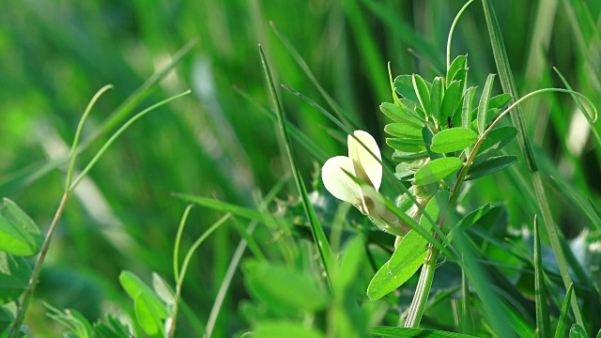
<question>If I'm looking through this camera, how far away is the broad leaf seen at (399, 266)? Round it. Say it as you would aloud.</question>
<answer>twenty-eight centimetres</answer>
<question>Is the point at (263, 287) nearer the camera than the small oval leaflet seen at (454, 140) is? (yes/no)</question>
<answer>yes</answer>
<question>Please tell me the depth of the plant stem seen at (423, 289) as seen from the camera. Round it. Say it as you would aloud.</question>
<answer>twenty-eight centimetres</answer>
<question>the camera and the blade of grass seen at (299, 178) more than 15 centimetres apart? (yes/no)</question>
<answer>yes</answer>
<question>What's the distance from my viewpoint to the white flower seen at (363, 175)? Round it. Say it as you would aloud.</question>
<answer>twenty-eight centimetres</answer>
